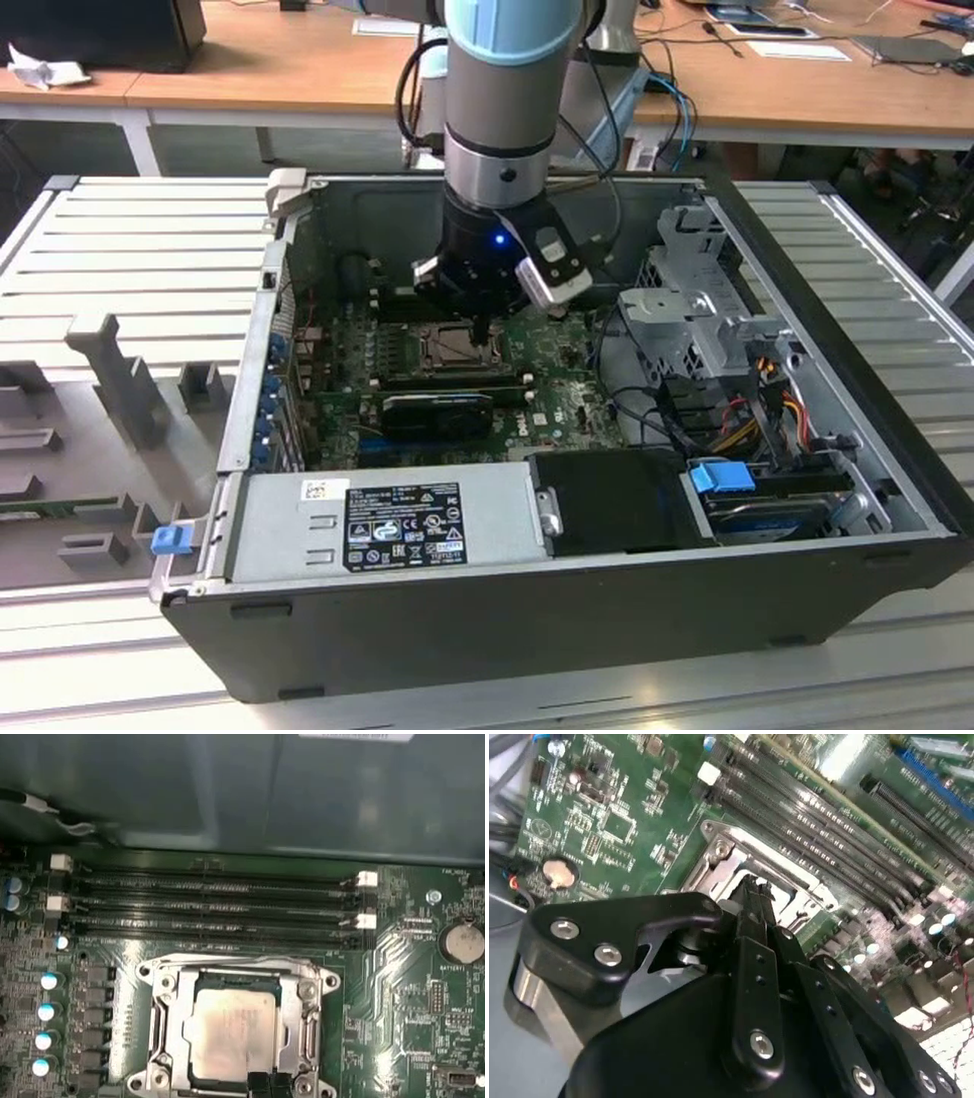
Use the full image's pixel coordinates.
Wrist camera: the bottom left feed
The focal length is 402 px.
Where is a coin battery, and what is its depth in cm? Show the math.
Location: (462, 943)
Endpoints: (463, 924), (463, 964)
Span in pixels = 964 - 924 = 40 px
Physical span ≈ 2.0 cm
Depth = focal length * physical span / span in pixels = 402 * 2.0 / 40 = 20.1 cm
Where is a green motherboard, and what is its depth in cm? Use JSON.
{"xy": [427, 1022], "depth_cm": 20.1}
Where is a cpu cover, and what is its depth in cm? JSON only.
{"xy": [166, 999], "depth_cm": 19.8}
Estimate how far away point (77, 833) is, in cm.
19.1
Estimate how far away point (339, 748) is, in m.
0.113
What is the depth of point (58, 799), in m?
0.165
